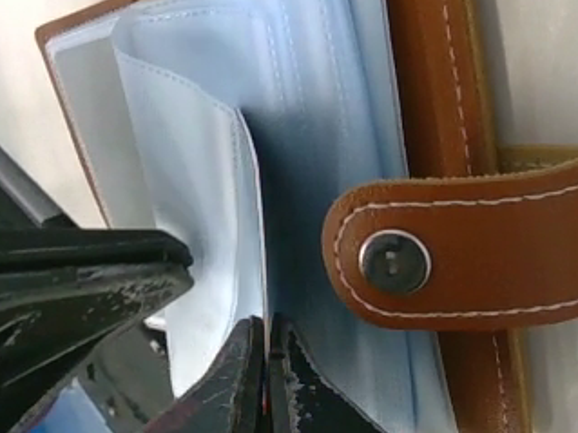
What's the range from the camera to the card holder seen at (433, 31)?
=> roughly 10.9 centimetres
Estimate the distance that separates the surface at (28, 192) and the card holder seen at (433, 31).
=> roughly 32.4 centimetres
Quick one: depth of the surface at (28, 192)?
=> roughly 38.8 centimetres
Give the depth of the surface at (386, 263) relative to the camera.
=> roughly 10.0 centimetres
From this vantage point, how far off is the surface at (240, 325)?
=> roughly 13.5 centimetres
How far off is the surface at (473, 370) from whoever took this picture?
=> roughly 12.7 centimetres
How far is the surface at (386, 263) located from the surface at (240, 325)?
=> roughly 4.4 centimetres
